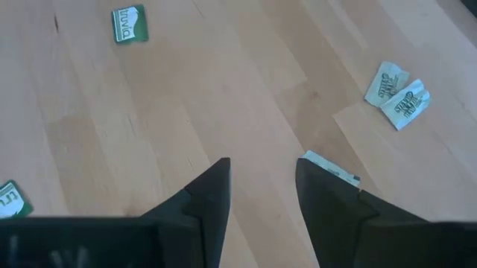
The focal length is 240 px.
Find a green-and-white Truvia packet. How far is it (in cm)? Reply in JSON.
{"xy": [391, 77], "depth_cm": 28.1}
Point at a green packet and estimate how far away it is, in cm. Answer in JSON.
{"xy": [130, 24], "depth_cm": 29.2}
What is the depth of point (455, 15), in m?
0.311
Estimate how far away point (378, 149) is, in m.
0.256
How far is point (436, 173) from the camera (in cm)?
24.8
